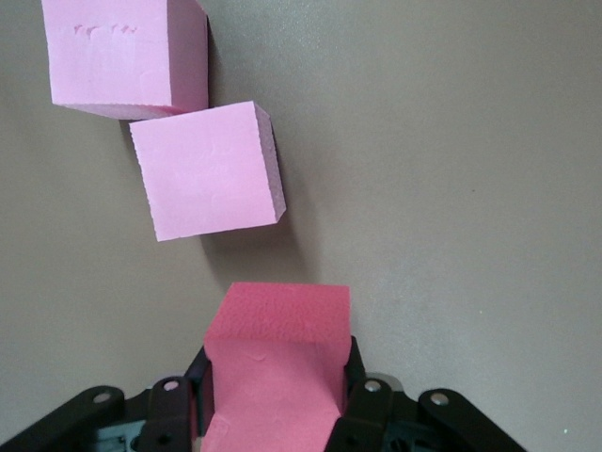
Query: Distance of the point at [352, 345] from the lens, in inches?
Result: 5.9 inches
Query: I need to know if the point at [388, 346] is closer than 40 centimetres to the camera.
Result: yes
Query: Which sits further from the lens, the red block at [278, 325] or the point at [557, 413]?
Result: the point at [557, 413]
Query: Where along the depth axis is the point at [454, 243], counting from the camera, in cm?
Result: 23.9 centimetres
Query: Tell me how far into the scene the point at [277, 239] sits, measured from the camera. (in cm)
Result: 24.4 centimetres
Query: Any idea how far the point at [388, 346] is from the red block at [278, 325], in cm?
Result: 13.8 centimetres
